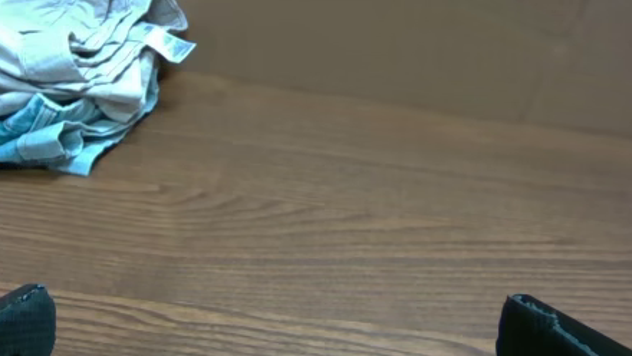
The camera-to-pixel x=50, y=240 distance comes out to 314 mm.
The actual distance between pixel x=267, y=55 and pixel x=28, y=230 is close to 359 mm.
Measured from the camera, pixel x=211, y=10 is 545 mm away.
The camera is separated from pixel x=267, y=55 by 584 mm.
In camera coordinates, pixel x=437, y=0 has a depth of 550 mm.
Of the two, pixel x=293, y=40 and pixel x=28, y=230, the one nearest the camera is pixel x=28, y=230.
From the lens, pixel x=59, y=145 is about 345 mm away.
